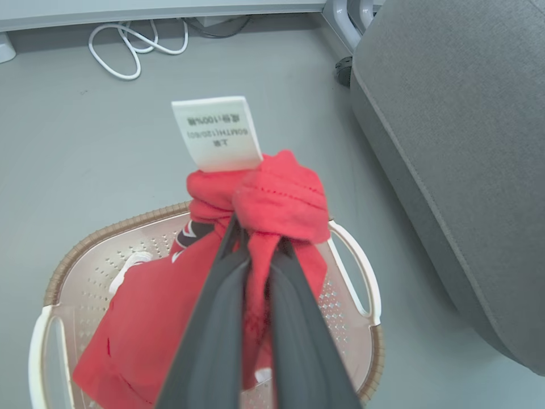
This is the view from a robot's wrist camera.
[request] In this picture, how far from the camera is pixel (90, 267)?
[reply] Roughly 11 inches from the viewpoint.
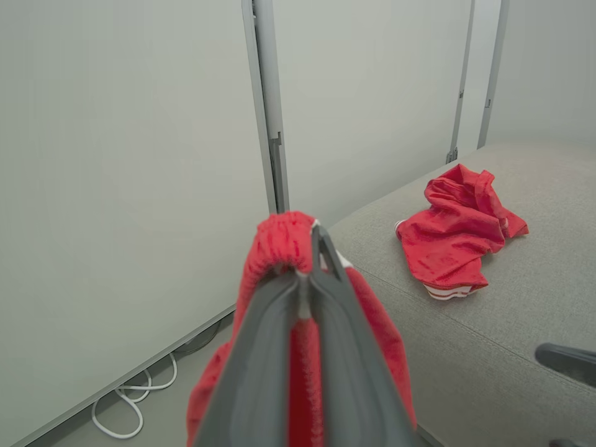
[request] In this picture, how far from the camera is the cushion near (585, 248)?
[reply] Roughly 18 inches from the viewpoint.
